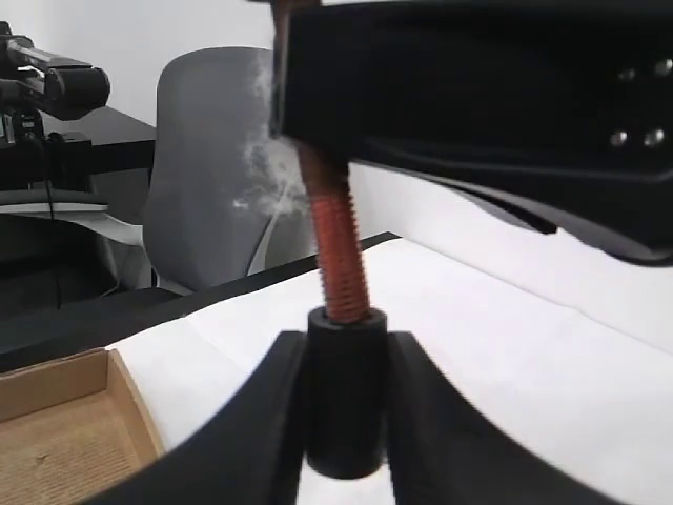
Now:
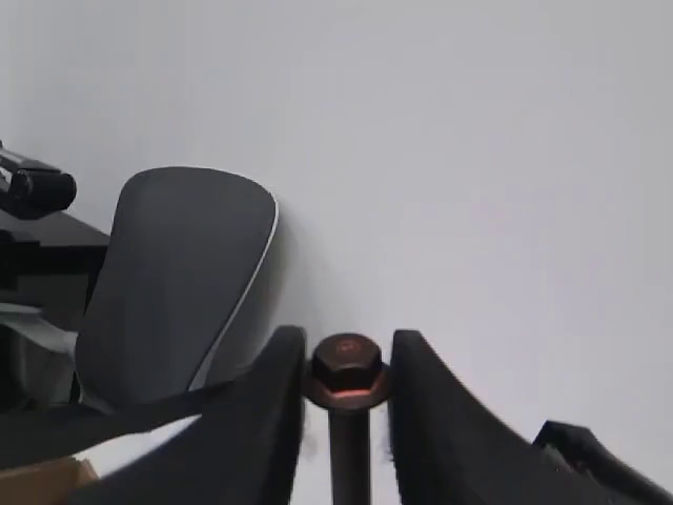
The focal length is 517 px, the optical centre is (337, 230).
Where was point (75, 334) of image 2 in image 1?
[140, 226]
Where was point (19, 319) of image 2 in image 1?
[88, 217]
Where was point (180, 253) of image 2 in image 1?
[222, 139]
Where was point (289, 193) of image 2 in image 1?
hidden
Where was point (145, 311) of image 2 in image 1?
[199, 202]
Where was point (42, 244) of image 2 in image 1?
[93, 143]
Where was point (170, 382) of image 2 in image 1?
[232, 267]
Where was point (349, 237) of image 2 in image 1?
hidden
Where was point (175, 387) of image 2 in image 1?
[236, 272]
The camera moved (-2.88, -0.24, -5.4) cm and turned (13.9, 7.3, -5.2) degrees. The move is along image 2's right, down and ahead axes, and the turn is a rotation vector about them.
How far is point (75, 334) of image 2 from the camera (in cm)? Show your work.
In image 1: (140, 226)
Lens distortion: small
With the camera's turn undone = (140, 226) rotated by (-13.9, -7.3, 5.2) degrees = (49, 334)
Parallax in x = 49 − 75 = -26 px
Pixels from centre = 49 − 337 = -288 px
Depth = (focal length × move right − pixels from centre × move ahead) ÷ parallax = (517 × (-2.88) − (-288) × (-5.4)) ÷ (-26) = (-1488.96 − 1555.2) ÷ (-26) = -3044.16 ÷ (-26) = 117.1 cm
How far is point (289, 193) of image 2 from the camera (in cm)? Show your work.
In image 1: hidden, so can't triangulate
Estimated depth ≈ 96.9 cm
